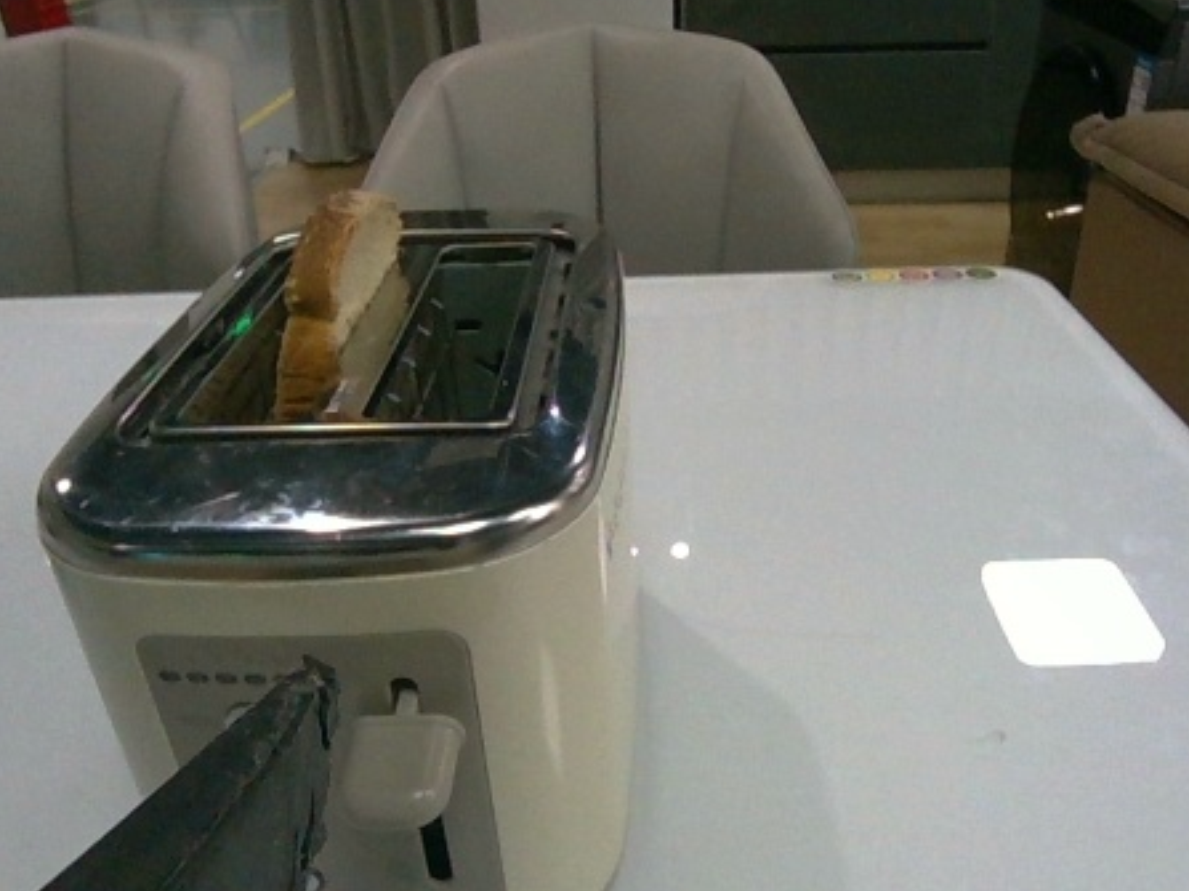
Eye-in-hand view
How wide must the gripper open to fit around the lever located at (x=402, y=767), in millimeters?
26mm.
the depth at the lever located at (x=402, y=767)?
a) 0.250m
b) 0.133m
a
